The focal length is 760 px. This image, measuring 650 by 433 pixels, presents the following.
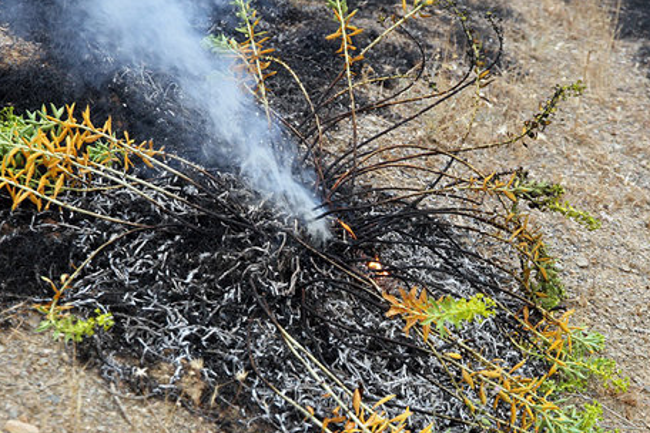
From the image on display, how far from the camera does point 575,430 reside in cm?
253

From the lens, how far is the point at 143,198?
9.63 feet

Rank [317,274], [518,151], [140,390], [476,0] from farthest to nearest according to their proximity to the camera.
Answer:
[476,0] > [518,151] > [317,274] > [140,390]

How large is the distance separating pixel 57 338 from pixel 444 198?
7.02ft

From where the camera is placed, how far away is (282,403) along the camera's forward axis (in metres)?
2.48

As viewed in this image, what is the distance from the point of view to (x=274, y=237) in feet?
9.32

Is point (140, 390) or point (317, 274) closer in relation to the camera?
point (140, 390)

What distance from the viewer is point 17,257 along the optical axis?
2645mm

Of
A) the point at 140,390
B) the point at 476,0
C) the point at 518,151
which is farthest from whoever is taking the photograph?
the point at 476,0

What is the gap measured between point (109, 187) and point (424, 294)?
3.97 ft

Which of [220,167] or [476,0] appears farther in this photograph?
[476,0]

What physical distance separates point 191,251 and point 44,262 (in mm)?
501

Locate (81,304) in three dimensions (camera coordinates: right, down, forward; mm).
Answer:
(-805, 291, 2549)

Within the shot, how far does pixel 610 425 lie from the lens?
9.70ft

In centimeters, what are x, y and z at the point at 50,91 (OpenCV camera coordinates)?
(-114, -52, 322)

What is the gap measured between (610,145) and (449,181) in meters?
1.34

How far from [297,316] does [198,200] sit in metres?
0.62

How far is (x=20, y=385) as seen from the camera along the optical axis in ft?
7.48

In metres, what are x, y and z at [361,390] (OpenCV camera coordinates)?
(0.13, 0.60, 2.60)

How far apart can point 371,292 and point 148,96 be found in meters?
1.46

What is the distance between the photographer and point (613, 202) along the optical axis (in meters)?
4.29

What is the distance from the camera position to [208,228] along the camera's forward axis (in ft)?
9.33

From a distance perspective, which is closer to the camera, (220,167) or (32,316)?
(32,316)
